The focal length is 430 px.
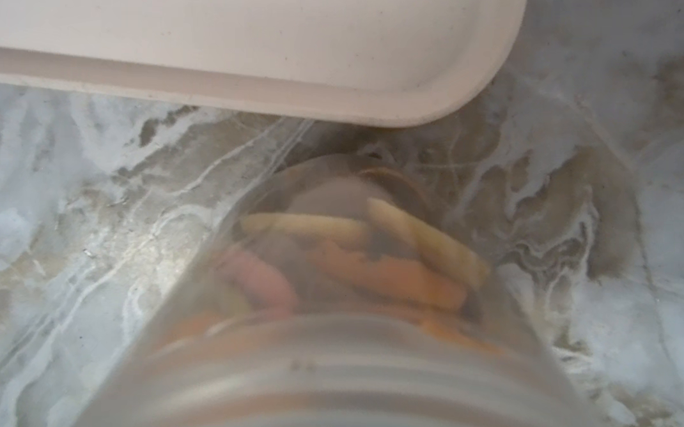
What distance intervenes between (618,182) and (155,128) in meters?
0.15

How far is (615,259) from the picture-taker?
0.486ft

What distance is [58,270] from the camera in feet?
0.50

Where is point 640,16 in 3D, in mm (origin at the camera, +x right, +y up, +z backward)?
(90, 56, -127)

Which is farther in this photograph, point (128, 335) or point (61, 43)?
point (128, 335)

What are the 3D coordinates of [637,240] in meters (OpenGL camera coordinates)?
(0.099, -0.008, -0.146)

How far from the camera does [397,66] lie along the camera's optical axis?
0.429ft

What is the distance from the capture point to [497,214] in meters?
0.14

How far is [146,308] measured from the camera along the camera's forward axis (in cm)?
15.6

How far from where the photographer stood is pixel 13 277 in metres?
0.15

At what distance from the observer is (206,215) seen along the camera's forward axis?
0.15 metres

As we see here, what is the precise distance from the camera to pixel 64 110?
5.46 inches

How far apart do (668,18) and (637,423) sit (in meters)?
0.13

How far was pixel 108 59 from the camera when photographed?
0.433ft

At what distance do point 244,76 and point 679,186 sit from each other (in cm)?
14.5

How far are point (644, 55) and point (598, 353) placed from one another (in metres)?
0.10

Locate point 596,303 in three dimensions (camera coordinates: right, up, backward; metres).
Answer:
(0.088, -0.029, -0.152)

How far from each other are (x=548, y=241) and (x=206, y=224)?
11.7cm

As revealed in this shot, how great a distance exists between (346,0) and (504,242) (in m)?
0.09
